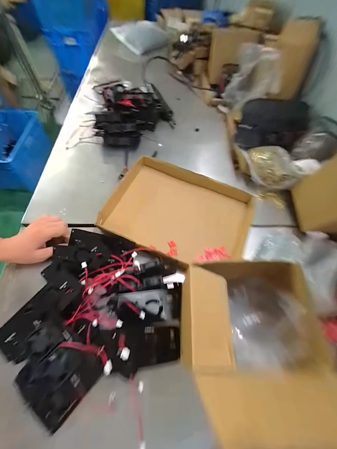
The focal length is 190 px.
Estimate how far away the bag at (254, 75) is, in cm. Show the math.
Edges: (242, 44), (242, 106)
True span ~ 19.8 cm
Apparent span = 106 - 44 = 62 px
Distance = focal length * true span / apparent span = 190 * 19.8 / 62 = 60.7 cm
